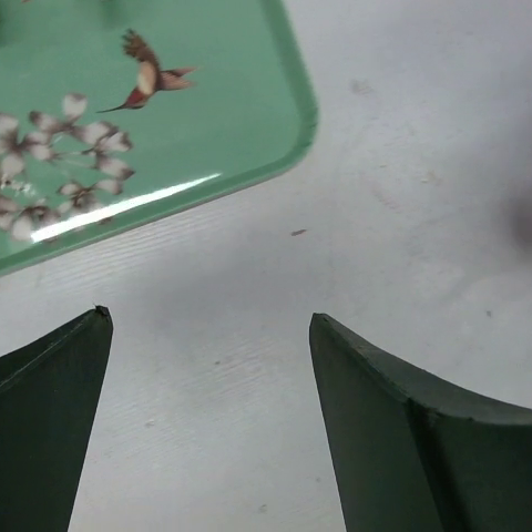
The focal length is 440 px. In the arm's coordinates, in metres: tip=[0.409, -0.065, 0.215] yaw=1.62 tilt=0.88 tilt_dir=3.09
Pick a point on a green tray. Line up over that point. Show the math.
Green tray: pixel (204, 141)
Going straight down, the gripper lands at: (188, 290)
Error right in the image ≈ 0.012 m
Error up in the image ≈ 0.116 m
Image right, in the arm's axes = (cos(yaw), sin(yaw)) = (cos(1.62), sin(1.62)) = (-0.049, 0.999)
Image up, in the arm's axes = (-sin(yaw), cos(yaw)) = (-0.999, -0.049)
Move = error right × image right + error up × image up = 0.012 × (-0.049, 0.999) + 0.116 × (-0.999, -0.049) = (-0.116, 0.006) m
Goal = tip + move = (0.409, -0.065) + (-0.116, 0.006) = (0.293, -0.059) m
Length of the move = √((-0.116)² + 0.006²) = 0.116 m
Lined up before the move (within 0.02 m)? 0.116 ≥ 0.02, so no
